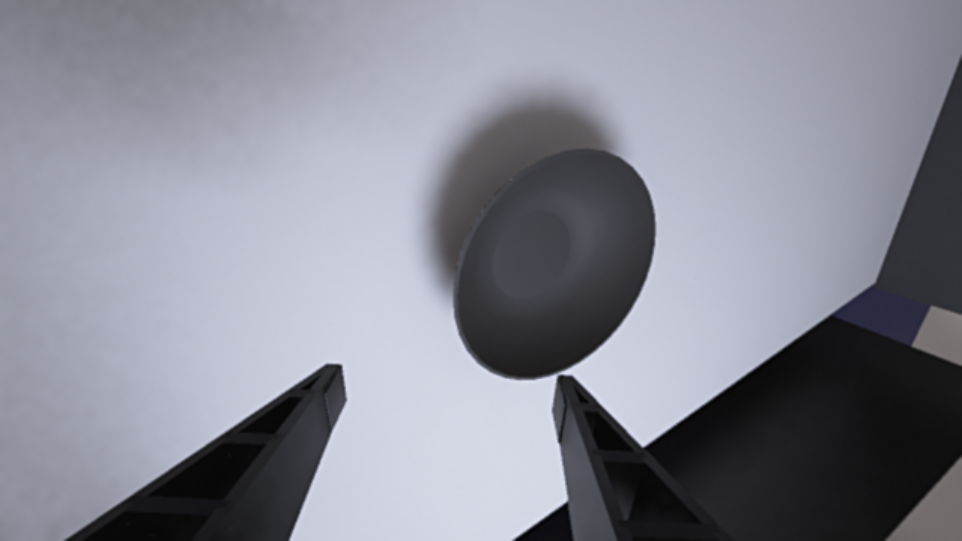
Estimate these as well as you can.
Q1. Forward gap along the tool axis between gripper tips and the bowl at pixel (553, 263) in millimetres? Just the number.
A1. 202

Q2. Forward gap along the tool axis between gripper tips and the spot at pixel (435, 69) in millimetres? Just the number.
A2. 158

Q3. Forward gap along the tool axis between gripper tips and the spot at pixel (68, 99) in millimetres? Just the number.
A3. 75

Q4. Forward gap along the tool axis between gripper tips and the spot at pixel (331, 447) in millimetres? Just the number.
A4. 108

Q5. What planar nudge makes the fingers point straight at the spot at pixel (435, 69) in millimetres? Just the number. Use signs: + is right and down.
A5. [-21, -113]

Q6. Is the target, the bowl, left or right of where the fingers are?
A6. right

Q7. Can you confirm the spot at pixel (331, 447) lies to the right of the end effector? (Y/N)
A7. N

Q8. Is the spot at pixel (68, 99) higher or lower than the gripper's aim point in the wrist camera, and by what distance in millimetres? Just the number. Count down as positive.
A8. -96

